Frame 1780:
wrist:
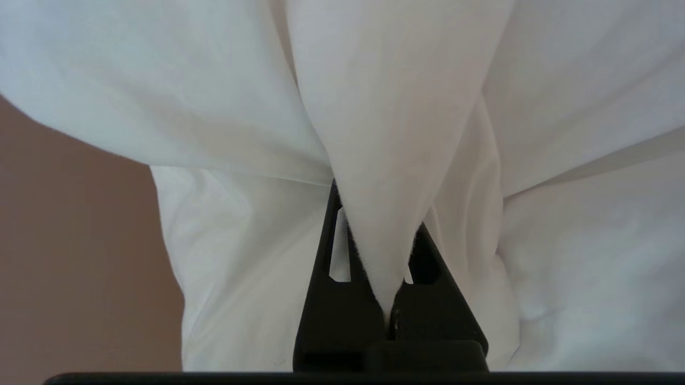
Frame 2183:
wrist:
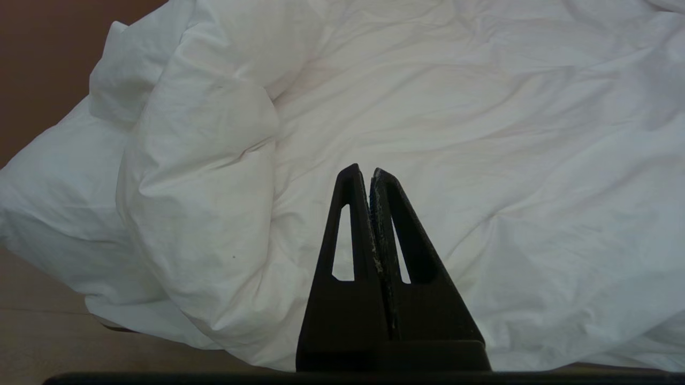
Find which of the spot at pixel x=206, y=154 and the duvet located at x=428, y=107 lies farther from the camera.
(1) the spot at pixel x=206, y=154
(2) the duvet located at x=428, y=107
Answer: 2
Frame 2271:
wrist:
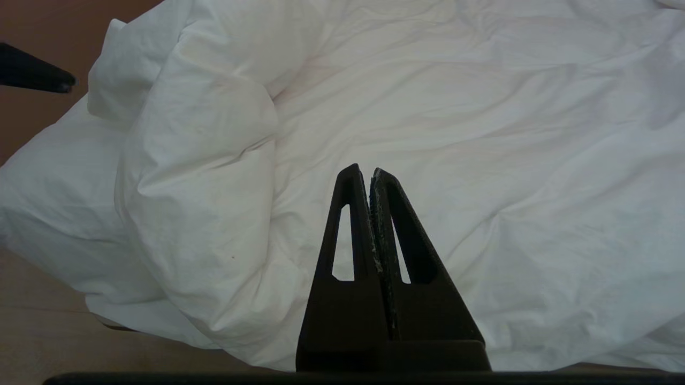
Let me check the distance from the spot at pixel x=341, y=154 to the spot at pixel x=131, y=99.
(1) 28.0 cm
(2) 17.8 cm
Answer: 1
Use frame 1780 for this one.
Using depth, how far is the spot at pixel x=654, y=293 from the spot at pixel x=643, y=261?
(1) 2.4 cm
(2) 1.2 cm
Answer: 2
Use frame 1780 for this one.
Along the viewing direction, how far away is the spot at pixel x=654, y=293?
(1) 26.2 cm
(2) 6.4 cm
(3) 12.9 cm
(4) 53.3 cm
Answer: 3
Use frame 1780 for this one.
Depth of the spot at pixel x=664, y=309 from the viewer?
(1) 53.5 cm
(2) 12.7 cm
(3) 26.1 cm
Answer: 2
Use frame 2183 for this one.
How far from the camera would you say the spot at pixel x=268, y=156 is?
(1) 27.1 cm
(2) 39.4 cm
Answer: 2
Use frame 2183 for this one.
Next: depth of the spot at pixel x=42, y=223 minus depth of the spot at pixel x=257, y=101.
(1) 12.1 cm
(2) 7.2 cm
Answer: 1
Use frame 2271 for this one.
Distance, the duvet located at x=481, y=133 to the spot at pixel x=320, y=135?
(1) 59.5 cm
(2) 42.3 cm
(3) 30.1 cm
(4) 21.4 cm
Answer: 4
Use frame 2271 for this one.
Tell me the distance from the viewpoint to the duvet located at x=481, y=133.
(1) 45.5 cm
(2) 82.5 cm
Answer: 1
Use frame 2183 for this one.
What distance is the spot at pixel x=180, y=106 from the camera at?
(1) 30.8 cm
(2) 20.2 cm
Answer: 1
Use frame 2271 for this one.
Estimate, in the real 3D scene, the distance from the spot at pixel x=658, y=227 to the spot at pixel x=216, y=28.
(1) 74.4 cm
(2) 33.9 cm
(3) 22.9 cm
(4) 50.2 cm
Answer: 4
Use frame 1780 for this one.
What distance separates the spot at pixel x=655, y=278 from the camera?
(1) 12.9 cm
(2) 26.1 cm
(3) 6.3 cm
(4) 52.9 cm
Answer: 1
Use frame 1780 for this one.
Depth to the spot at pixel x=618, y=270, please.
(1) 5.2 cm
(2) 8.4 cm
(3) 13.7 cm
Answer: 3
